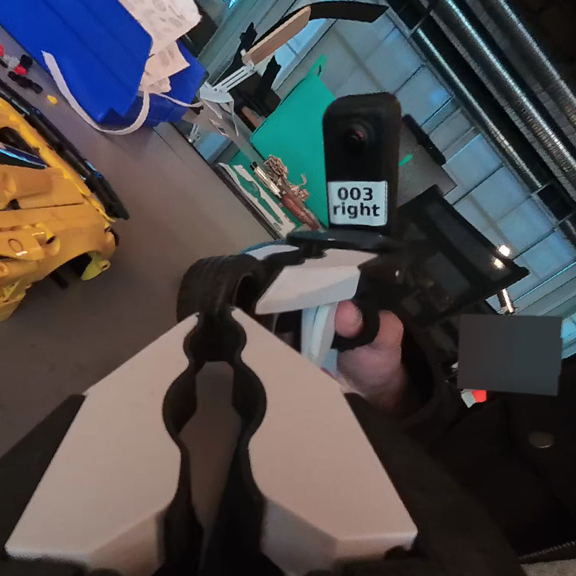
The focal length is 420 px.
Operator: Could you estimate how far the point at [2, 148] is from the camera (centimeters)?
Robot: I'd estimate 16.8cm.
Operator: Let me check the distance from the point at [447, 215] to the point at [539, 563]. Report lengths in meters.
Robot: My estimate is 1.227m.
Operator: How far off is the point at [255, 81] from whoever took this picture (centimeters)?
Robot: Depth: 454.4cm.
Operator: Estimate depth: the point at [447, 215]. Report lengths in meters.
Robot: 1.402m from the camera.
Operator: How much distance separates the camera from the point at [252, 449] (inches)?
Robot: 3.0in.
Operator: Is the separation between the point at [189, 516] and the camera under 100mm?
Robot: no
